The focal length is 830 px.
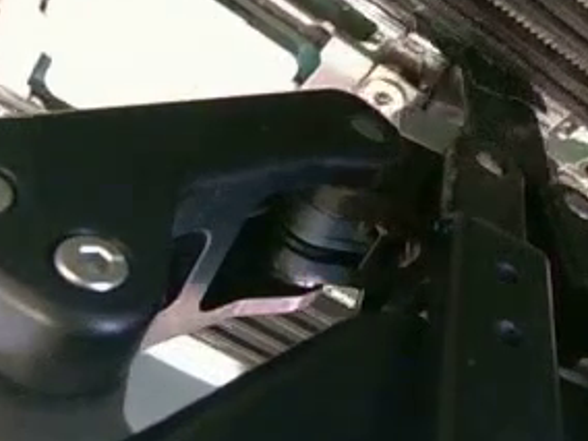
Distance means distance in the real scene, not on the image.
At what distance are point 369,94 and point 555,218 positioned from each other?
5.0 centimetres

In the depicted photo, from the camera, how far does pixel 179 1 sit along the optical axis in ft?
0.480

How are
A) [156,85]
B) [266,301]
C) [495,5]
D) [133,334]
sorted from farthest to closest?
[156,85], [495,5], [266,301], [133,334]

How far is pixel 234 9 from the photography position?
5.73 inches

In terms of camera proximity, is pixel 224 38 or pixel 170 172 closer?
pixel 170 172

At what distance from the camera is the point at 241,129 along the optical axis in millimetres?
101

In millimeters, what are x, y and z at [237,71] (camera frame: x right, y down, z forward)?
(-10, -28, 155)

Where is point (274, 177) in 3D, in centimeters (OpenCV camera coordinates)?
(-0.2, -0.5, 9.9)

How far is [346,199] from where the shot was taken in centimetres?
10.9

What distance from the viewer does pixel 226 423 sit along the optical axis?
70 millimetres

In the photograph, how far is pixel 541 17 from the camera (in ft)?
0.438

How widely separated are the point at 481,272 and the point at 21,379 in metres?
0.045

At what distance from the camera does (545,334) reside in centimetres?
8.3

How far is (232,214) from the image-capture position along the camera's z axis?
0.100 m

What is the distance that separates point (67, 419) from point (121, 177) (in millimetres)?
24

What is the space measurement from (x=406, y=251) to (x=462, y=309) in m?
0.031

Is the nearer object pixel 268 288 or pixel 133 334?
pixel 133 334

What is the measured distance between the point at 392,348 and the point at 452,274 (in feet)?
0.034

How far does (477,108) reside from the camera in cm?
13.3

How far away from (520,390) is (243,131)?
0.046m

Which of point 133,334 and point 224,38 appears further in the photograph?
point 224,38

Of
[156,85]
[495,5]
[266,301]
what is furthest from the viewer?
[156,85]

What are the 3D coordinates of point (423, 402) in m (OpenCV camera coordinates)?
(0.012, 0.016, 0.074)
